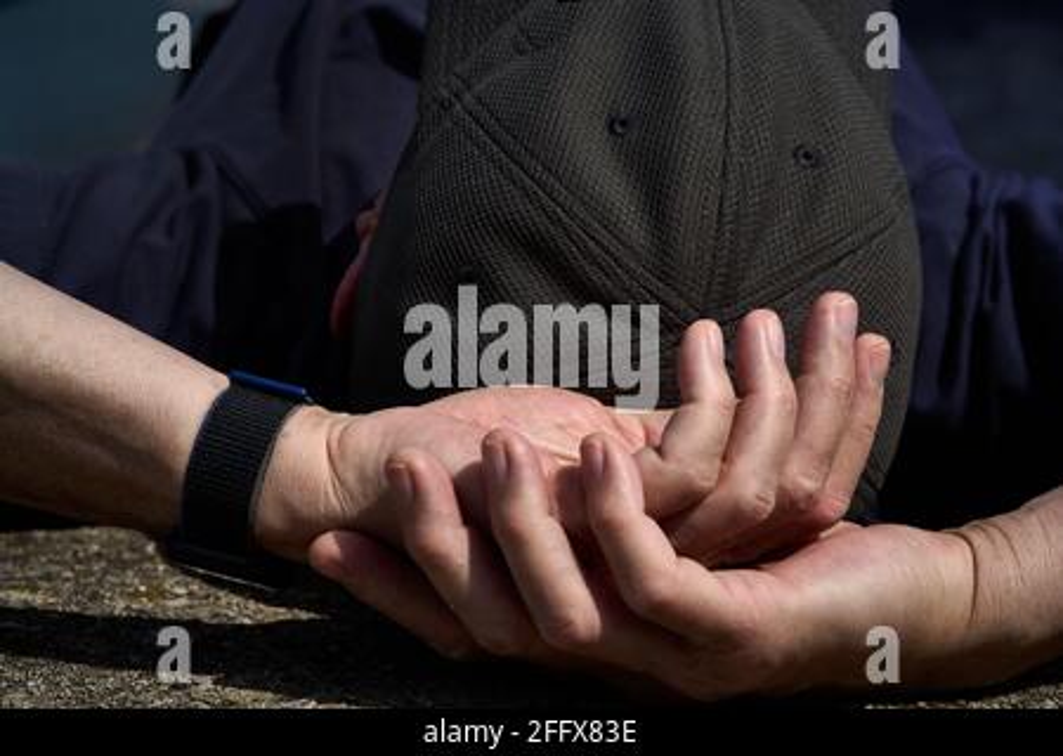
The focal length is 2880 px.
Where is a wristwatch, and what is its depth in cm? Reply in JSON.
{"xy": [232, 483], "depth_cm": 86.6}
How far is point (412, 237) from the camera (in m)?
0.90
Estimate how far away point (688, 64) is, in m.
0.91
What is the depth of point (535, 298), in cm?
88.8
